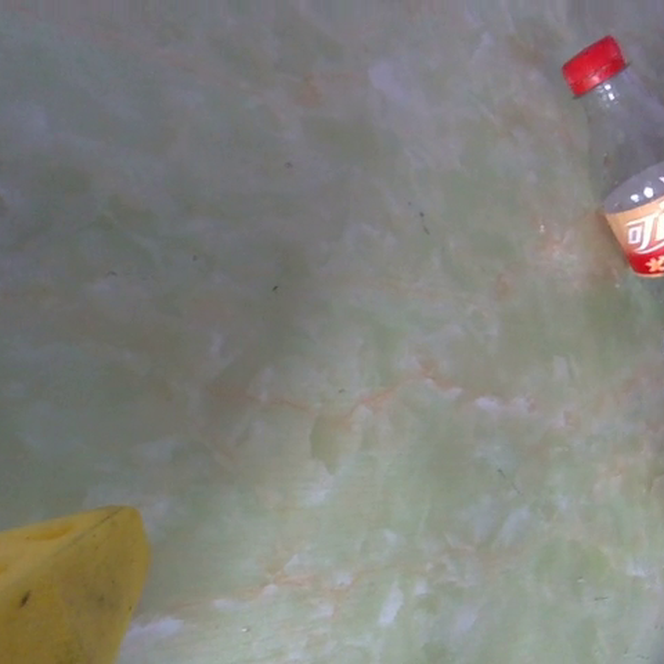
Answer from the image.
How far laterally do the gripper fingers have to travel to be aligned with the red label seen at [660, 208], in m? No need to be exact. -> I'd say 0.13m right.
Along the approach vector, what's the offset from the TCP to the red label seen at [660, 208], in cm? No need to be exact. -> That'd be 22cm.
